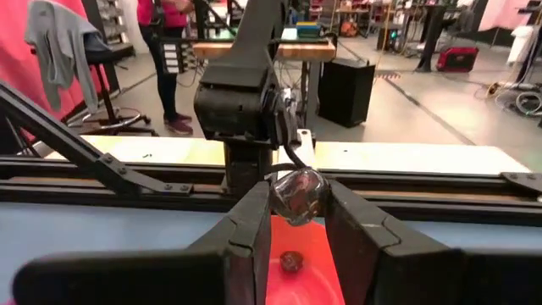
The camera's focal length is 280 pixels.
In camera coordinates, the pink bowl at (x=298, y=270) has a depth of 23.4 cm.
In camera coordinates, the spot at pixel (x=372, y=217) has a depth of 7.4 cm.
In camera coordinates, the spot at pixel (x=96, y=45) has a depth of 177.8 cm.
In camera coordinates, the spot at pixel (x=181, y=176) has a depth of 35.8 cm.
